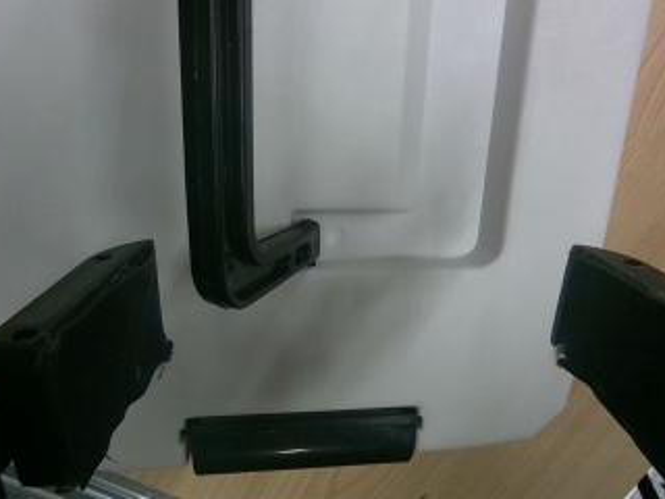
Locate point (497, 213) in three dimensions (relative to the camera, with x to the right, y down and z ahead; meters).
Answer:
(0.046, -0.010, 0.127)

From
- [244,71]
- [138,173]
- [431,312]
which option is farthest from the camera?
[431,312]

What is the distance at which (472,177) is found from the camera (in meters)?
0.126

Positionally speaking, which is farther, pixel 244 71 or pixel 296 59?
pixel 296 59

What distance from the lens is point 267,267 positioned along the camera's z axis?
94mm

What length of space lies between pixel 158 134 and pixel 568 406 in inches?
6.87

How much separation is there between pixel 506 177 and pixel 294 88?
0.062 meters

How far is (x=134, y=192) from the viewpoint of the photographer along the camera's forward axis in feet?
0.360

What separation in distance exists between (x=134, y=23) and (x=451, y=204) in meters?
0.092

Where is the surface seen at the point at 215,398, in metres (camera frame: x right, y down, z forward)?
(-0.034, 0.043, 0.128)

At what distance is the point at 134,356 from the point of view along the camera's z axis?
82 millimetres

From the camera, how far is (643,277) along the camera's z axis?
7.9cm

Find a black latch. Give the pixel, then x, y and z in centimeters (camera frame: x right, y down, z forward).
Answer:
[302, 441], at (-0.9, 5.7, 13.3)

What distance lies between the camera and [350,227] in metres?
0.123

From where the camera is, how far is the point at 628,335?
7.9 centimetres

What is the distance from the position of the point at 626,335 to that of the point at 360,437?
8.1cm

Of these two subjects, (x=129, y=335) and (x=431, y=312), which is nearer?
(x=129, y=335)

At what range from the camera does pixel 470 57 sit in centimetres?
11.8
